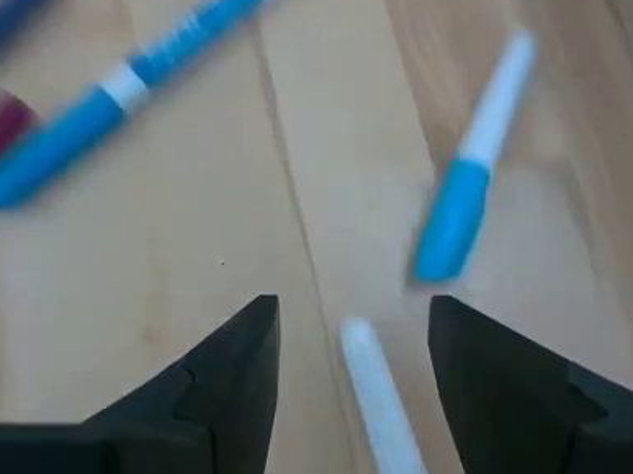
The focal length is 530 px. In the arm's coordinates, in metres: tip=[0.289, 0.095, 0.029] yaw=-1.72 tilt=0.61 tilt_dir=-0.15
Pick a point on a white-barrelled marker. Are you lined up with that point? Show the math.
White-barrelled marker: pixel (383, 406)
Where the gripper would land if lowered vertically: (339, 323)
Offset right in the image: about 0.011 m
Offset up in the image: about -0.023 m
Image right, in the arm's axes = (cos(yaw), sin(yaw)) = (cos(-1.72), sin(-1.72)) = (-0.149, -0.989)
Image up, in the arm's axes = (-sin(yaw), cos(yaw)) = (0.989, -0.149)
Move = offset right * image right + offset up * image up = 0.011 * (-0.149, -0.989) + (-0.023) * (0.989, -0.149) = (-0.024, -0.007) m
Target = tip + move = (0.289, 0.095) + (-0.024, -0.007) = (0.265, 0.088) m
Distance to move = sqrt((-0.024)^2 + (-0.007)^2) = 0.025 m
Lined up (within 0.02 m)? 0.025 >= 0.02, so no
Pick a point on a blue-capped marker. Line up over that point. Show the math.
Blue-capped marker: pixel (465, 188)
Where the gripper would land if lowered vertically: (339, 323)
Offset right in the image: about 0.036 m
Offset up in the image: about 0.037 m
Image right, in the arm's axes = (cos(yaw), sin(yaw)) = (cos(-1.72), sin(-1.72)) = (-0.149, -0.989)
Image up, in the arm's axes = (-sin(yaw), cos(yaw)) = (0.989, -0.149)
Move = offset right * image right + offset up * image up = 0.036 * (-0.149, -0.989) + 0.037 * (0.989, -0.149) = (0.031, -0.041) m
Target = tip + move = (0.289, 0.095) + (0.031, -0.041) = (0.320, 0.054) m
Distance to move = sqrt(0.031^2 + (-0.041)^2) = 0.051 m
Lined up before moving (within 0.02 m)? 0.051 >= 0.02, so no
